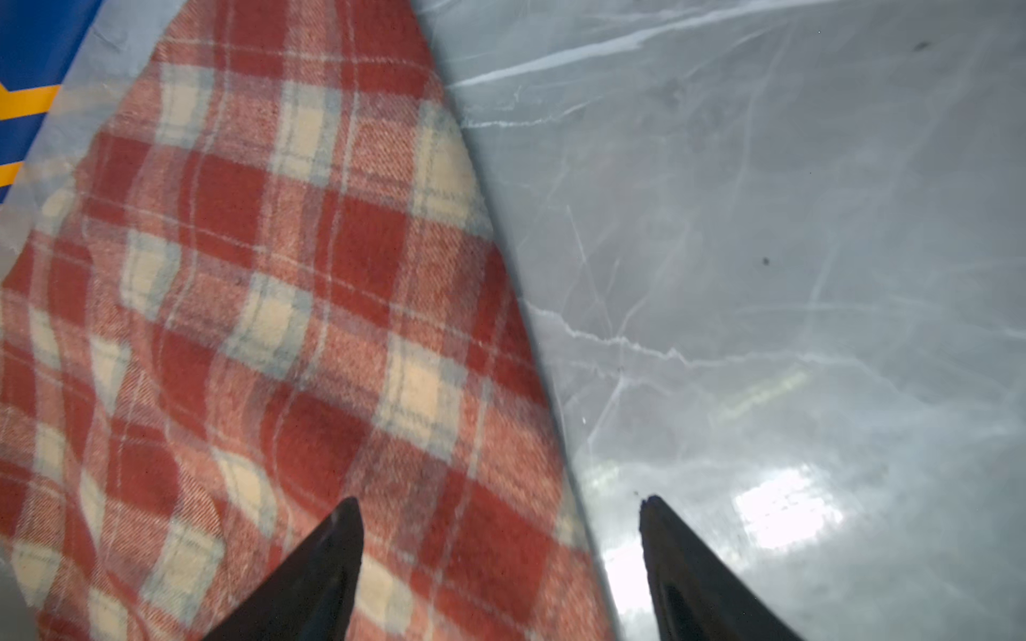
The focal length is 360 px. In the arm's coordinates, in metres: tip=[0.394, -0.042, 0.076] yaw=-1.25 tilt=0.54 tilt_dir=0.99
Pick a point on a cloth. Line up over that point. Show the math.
Cloth: at (269, 350)
Spot straight below the gripper: (541, 439)
Error right in the image ≈ -0.147 m
Error up in the image ≈ 0.025 m
Image right, in the arm's axes = (cos(yaw), sin(yaw)) = (cos(-1.25), sin(-1.25)) = (0.315, -0.949)
Image up, in the arm's axes = (-sin(yaw), cos(yaw)) = (0.949, 0.315)
Move = error right × image right + error up × image up = -0.147 × (0.315, -0.949) + 0.025 × (0.949, 0.315) = (-0.023, 0.147) m
New position = tip + move = (0.394, -0.042) + (-0.023, 0.147) = (0.371, 0.105) m
Distance to move = √((-0.023)² + 0.147²) = 0.149 m
Already lined up (within 0.02 m)? 0.149 ≥ 0.02, so no
